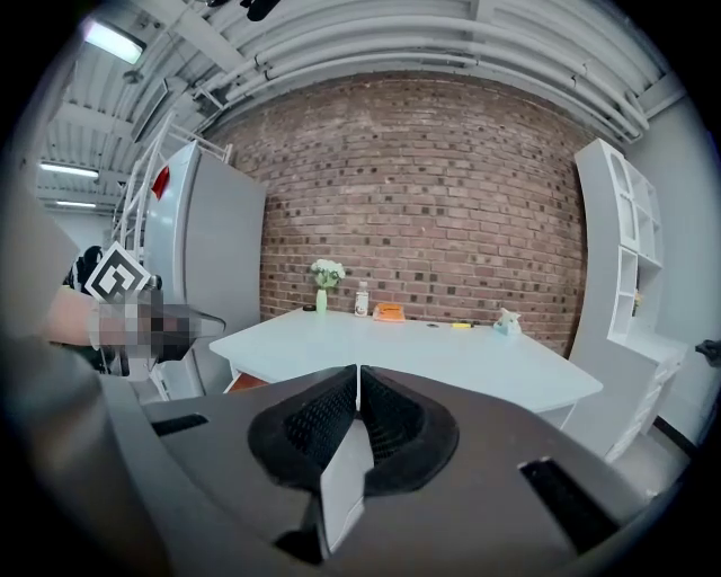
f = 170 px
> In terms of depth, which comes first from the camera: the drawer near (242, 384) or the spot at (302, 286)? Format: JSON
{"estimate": "drawer near (242, 384)"}
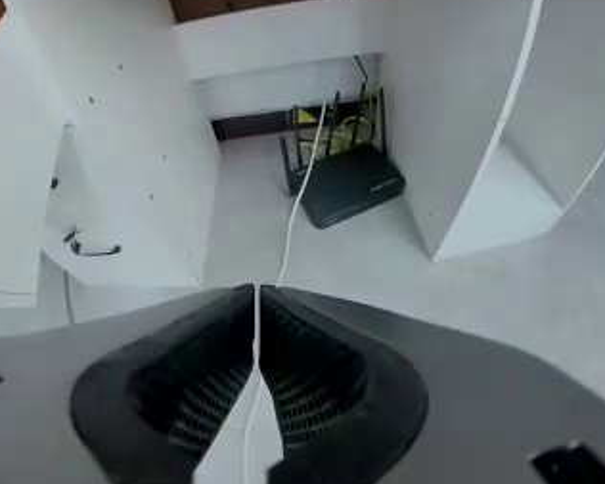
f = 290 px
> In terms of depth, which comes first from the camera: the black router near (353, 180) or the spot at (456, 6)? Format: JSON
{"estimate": "spot at (456, 6)"}
